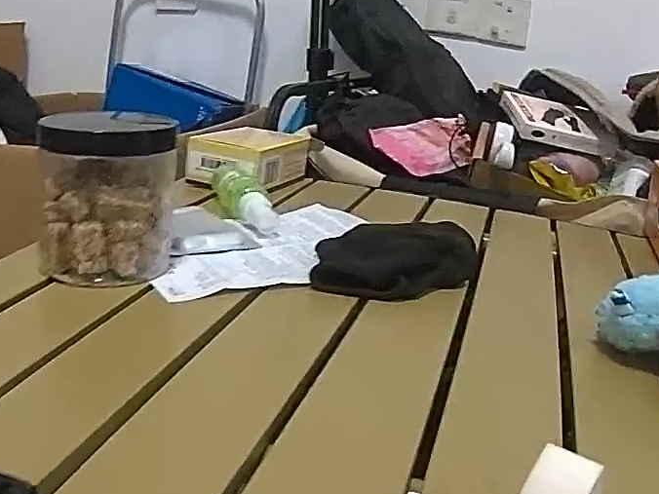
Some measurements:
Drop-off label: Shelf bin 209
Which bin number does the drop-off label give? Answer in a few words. Shelf bin 209
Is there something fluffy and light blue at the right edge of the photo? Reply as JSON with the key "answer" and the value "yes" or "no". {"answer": "yes"}
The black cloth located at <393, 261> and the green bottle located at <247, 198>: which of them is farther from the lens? green bottle
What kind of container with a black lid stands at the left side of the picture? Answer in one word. Jar
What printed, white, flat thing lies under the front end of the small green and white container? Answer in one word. Paper
